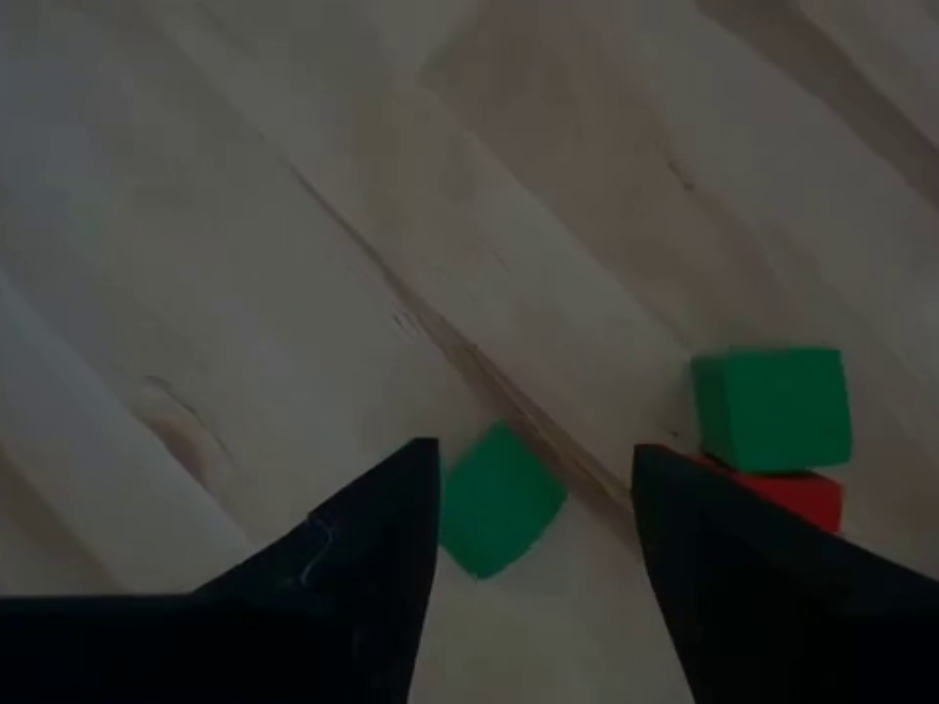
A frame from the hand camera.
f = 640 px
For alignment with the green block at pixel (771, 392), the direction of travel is right.
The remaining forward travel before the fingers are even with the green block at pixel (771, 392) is 5 cm.
